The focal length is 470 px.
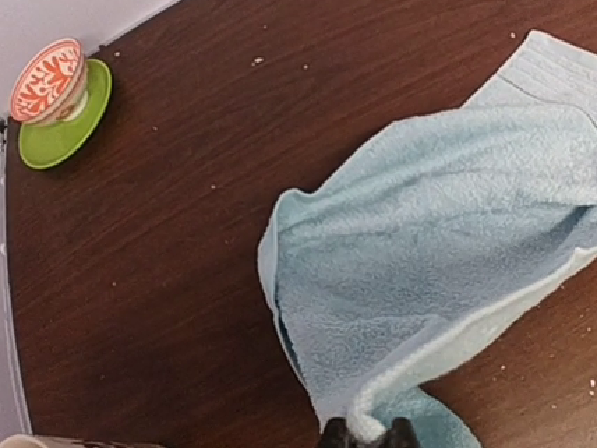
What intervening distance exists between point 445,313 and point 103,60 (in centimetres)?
50.6

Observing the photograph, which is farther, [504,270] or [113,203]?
[113,203]

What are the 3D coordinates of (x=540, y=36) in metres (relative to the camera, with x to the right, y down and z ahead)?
(0.218, -0.171, 0.364)

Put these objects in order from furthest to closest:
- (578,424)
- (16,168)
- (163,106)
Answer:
1. (16,168)
2. (163,106)
3. (578,424)

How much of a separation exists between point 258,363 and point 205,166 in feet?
0.61

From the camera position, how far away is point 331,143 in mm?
395

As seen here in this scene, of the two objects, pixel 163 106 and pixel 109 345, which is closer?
pixel 109 345

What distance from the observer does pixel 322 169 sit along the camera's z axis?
388 mm

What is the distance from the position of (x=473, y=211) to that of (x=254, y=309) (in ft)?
0.60

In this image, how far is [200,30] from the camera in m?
0.51

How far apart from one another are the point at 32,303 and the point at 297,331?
304 millimetres

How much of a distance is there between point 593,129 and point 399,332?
0.705 ft

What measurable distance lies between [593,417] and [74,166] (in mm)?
545

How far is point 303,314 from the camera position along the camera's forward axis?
333 mm

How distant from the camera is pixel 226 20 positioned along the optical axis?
49.9cm

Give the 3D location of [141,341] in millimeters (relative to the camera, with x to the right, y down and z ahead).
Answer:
(-137, 101, 386)

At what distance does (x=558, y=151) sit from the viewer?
1.006ft

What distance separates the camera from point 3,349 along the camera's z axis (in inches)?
17.81

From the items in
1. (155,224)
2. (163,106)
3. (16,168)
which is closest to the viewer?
(155,224)

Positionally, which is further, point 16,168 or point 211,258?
point 16,168

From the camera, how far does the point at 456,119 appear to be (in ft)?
1.10

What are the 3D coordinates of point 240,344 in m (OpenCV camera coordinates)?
(-0.046, 0.093, 0.357)

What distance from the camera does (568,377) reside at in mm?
271
